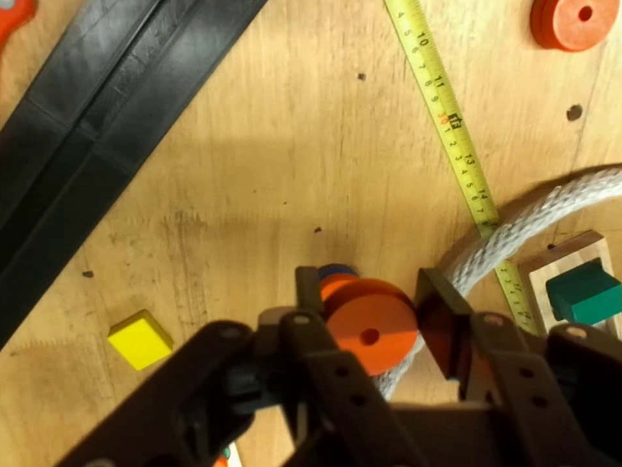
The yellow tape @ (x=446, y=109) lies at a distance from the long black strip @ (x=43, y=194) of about 23.0 cm.
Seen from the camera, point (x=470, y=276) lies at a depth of 29.7 cm.
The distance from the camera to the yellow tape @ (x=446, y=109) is 27.6 cm.
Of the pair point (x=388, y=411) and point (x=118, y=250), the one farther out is point (x=118, y=250).
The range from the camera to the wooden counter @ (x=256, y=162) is 27.2 cm.
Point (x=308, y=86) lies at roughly 26.0 cm from the camera.
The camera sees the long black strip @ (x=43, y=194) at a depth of 25.2 cm.
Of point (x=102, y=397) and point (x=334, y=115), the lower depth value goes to point (x=334, y=115).
